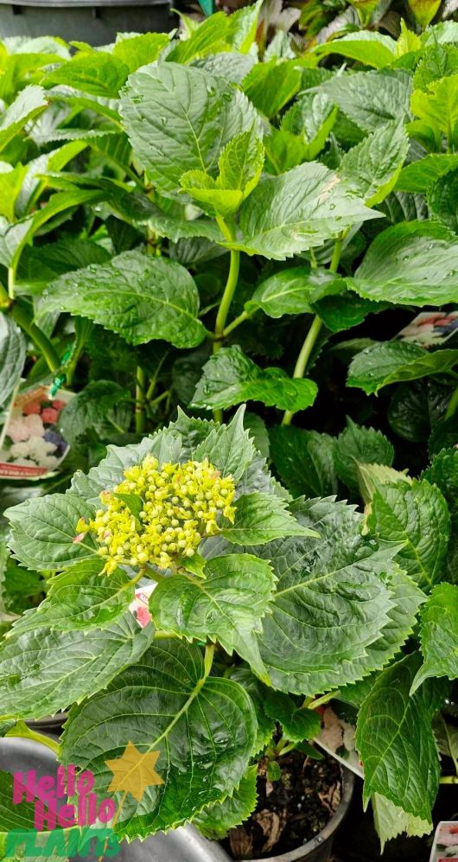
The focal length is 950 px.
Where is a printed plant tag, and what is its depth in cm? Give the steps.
Position in the image: (339, 741)
Endpoints: (322, 711), (359, 777)
Size in pixels = sqrt((359 - 322)^2 + (777 - 711)^2) = 76 px
Physical size: about 5.8 cm
Depth = focal length * physical size / size in pixels = 950 * 5.8 / 76 = 72.5 cm
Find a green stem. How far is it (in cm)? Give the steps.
Position in the image: (226, 298)
Endpoints: (216, 421), (232, 226)
Size in pixels = sqrt((232 - 216)^2 + (421 - 226)^2) = 196 px
Physical size: about 16.4 cm
Depth = focal length * physical size / size in pixels = 950 * 16.4 / 196 = 79.5 cm
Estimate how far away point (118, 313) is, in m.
0.722
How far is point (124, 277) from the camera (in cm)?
75.6
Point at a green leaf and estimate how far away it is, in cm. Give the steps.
Position in the image: (168, 729)
Endpoints: (64, 762), (251, 701)
Size in pixels = sqrt((251 - 64)^2 + (762 - 701)^2) = 197 px
Physical size: about 11.9 cm
Depth = focal length * physical size / size in pixels = 950 * 11.9 / 197 = 57.4 cm
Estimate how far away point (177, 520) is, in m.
0.553
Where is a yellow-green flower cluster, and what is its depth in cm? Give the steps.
Position in the image: (161, 513)
Endpoints: (97, 540), (232, 482)
Size in pixels = sqrt((232 - 97)^2 + (540 - 482)^2) = 147 px
Physical size: about 8.5 cm
Depth = focal length * physical size / size in pixels = 950 * 8.5 / 147 = 54.9 cm
